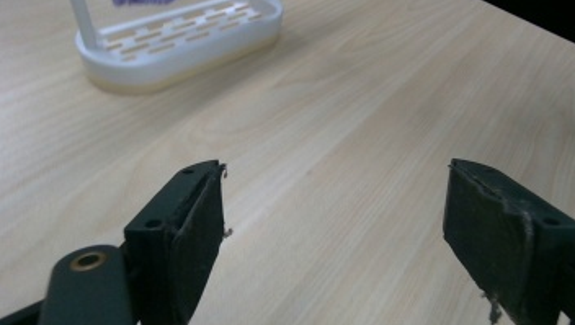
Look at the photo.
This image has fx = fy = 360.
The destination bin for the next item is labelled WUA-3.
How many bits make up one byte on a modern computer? Eight bits
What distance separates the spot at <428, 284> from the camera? Maybe 18.8 cm.
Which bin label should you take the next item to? Bin WUA-3
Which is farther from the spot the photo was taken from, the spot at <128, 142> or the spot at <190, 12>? Looks like the spot at <190, 12>.
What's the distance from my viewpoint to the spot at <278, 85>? About 27.7 cm from the camera.
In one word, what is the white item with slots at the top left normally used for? Holding
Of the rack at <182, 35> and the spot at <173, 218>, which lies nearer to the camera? The spot at <173, 218>, I think.
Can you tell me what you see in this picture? A white slotted rack stands on a light wood-grain surface, with two dark gripper fingers in the foreground.
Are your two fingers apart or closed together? They are apart, with a wide gap between them.
